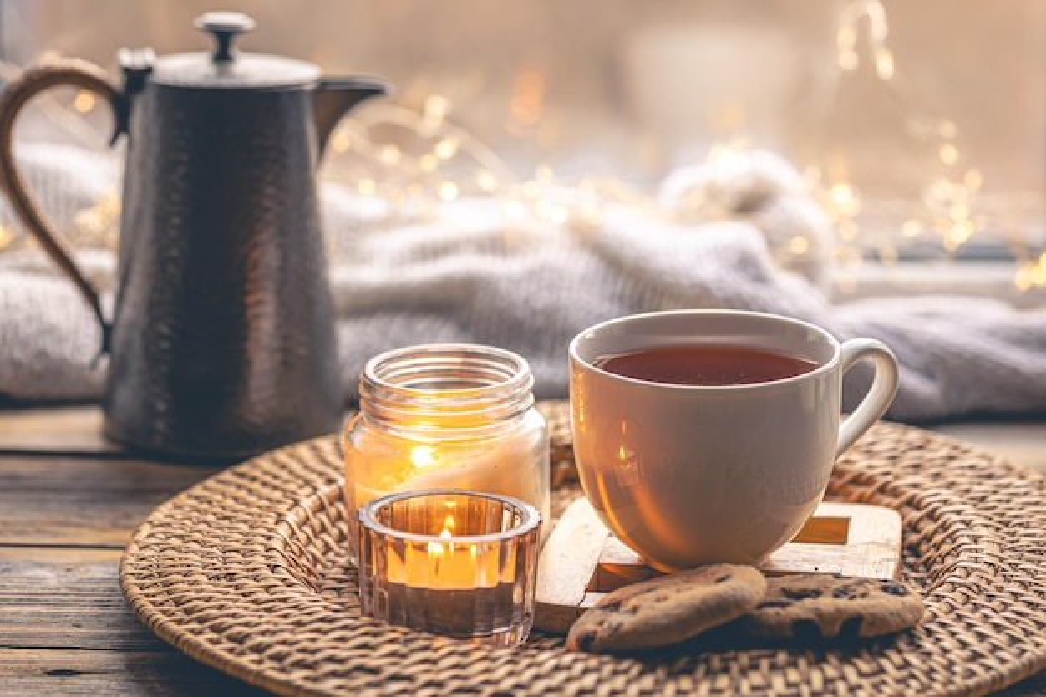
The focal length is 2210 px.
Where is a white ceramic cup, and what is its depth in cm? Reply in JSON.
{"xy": [715, 437], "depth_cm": 73.7}
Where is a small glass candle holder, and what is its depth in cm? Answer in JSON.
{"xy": [450, 564], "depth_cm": 74.6}
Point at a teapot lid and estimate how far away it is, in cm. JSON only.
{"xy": [231, 61], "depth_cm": 93.7}
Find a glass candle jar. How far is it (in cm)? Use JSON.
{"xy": [445, 428], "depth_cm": 81.6}
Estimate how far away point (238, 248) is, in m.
0.933
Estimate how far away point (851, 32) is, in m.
1.235
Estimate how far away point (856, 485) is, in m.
0.898
